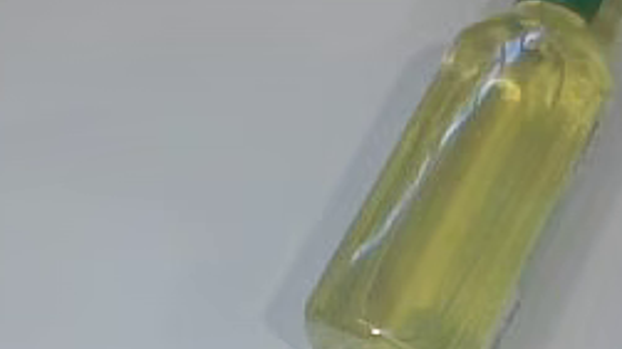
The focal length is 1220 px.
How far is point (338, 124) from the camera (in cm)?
47.1
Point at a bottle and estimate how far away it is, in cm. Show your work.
Position in the image: (417, 293)
Edges: (422, 102), (568, 180)
Span in the image = √((568 − 422)² + (180 − 102)²) = 166 px
Real span ≈ 5.7 cm
Distance = focal length × real span / span in the image = 1220 × 5.7 / 166 = 41.9 cm
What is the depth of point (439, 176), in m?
0.403
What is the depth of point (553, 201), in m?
0.414
